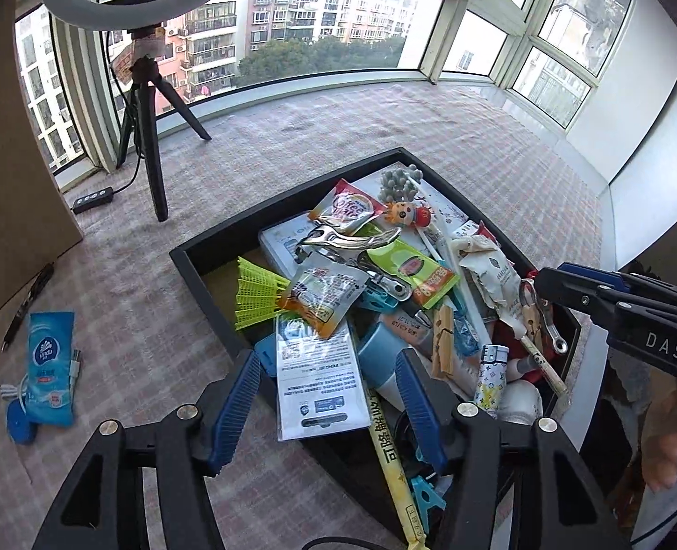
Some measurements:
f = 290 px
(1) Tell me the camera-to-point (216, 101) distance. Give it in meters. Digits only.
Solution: 0.409
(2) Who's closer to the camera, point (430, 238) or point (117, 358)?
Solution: point (117, 358)
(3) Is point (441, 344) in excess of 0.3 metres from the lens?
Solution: No.
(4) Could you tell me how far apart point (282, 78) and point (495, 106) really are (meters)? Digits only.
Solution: 0.775
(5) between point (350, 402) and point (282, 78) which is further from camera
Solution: point (282, 78)
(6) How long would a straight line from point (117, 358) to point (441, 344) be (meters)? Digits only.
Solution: 0.279
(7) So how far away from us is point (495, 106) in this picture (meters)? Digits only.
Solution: 0.787
